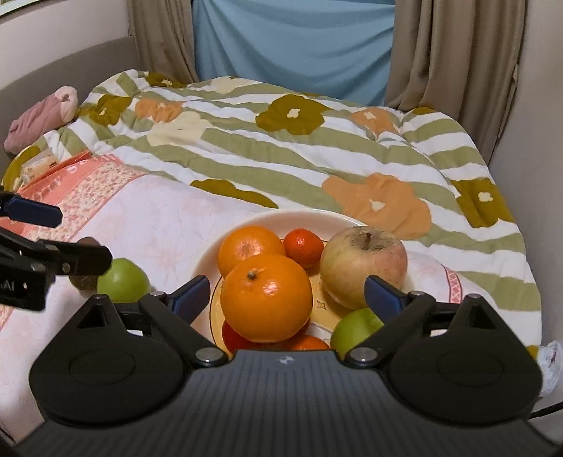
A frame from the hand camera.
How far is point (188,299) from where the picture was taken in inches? ~4.2 in.
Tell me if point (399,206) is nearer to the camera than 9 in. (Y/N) N.
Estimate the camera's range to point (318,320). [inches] ~8.2 in.
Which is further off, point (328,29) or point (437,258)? Point (328,29).
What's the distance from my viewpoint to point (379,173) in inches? ~26.6 in.
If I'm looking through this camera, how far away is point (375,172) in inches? ~26.7 in.
